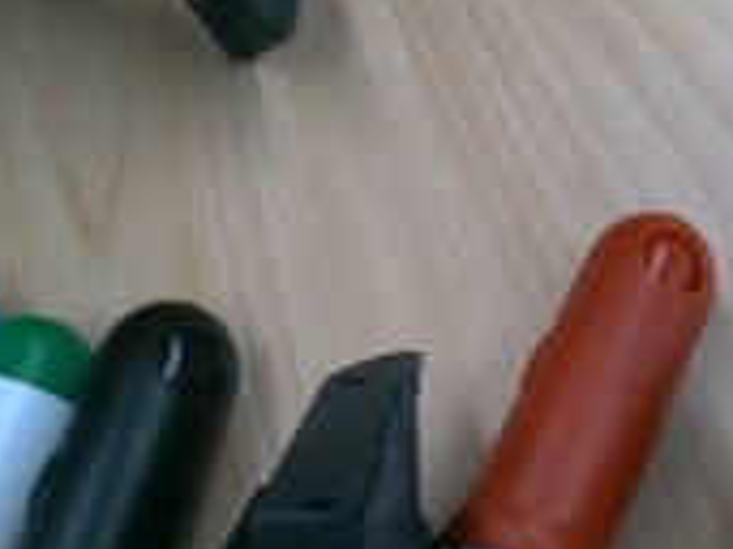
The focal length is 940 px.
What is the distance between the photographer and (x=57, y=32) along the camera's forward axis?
6.10 inches

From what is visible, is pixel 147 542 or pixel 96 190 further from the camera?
pixel 96 190

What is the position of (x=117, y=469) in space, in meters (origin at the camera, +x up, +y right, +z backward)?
(-0.020, -0.025, -0.100)

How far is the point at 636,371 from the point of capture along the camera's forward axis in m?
0.096

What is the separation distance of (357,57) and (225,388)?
60mm

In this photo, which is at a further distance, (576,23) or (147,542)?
(576,23)

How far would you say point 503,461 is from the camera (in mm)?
93

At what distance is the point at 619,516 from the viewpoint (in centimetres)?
9.4

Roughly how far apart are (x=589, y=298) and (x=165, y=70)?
0.081 metres

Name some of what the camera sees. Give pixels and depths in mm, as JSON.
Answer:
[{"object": "orange-red-capped marker", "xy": [597, 362], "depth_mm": 97}]

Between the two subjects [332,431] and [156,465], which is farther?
[156,465]

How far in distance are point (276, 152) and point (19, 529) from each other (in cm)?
6.1

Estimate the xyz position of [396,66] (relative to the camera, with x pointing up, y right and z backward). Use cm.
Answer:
(3.1, 0.5, -14.4)

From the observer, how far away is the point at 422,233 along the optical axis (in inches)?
5.04

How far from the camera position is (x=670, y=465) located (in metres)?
0.107

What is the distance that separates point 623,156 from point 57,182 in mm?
79

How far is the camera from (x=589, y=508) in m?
0.091

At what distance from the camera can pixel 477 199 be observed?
0.130 meters
